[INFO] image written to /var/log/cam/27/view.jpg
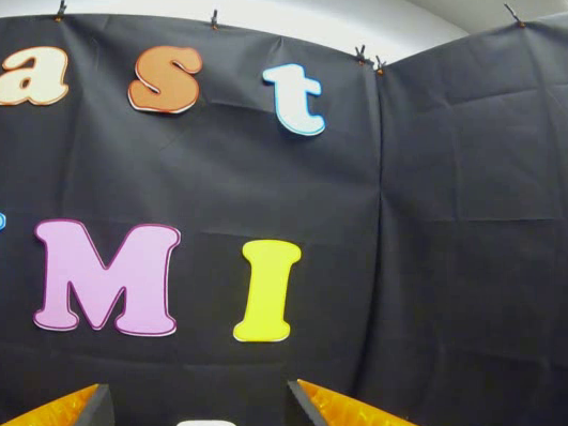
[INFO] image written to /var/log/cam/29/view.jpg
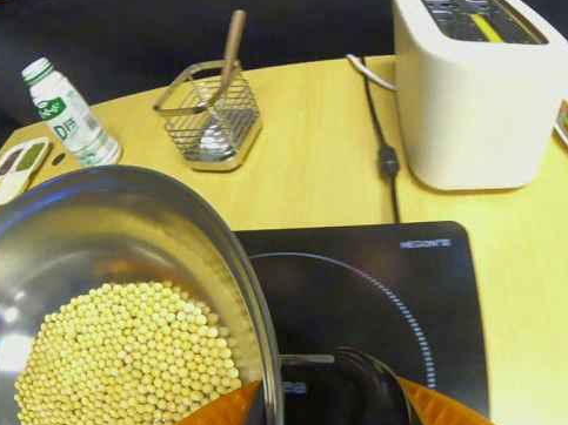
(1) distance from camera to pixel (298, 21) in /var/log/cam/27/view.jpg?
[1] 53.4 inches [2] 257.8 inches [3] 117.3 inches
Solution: [1]
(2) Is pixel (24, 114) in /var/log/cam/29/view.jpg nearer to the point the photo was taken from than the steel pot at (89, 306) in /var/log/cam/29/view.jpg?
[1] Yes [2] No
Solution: [2]
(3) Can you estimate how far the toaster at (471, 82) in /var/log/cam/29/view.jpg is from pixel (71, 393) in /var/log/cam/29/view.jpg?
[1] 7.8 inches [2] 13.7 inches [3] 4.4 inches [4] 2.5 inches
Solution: [2]
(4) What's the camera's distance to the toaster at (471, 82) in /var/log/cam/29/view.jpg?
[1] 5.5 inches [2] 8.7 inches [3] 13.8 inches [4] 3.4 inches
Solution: [2]
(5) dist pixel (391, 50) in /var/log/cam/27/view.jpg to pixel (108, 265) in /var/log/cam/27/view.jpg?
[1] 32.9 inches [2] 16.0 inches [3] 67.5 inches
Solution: [3]
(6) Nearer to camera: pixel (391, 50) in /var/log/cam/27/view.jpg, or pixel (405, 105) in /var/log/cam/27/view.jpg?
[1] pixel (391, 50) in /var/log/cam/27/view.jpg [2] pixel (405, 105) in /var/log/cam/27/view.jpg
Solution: [2]
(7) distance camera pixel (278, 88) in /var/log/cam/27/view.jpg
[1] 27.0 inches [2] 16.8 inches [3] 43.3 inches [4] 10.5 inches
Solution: [3]
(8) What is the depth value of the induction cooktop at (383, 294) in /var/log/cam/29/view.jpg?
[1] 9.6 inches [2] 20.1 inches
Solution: [1]
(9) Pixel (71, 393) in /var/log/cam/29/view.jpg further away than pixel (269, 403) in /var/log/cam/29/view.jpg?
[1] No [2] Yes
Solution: [2]
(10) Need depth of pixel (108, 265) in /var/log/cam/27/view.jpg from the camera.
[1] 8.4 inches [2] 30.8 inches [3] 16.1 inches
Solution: [2]
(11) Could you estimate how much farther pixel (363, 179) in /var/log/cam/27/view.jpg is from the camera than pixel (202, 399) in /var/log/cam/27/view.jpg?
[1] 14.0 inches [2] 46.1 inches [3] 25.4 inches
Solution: [1]
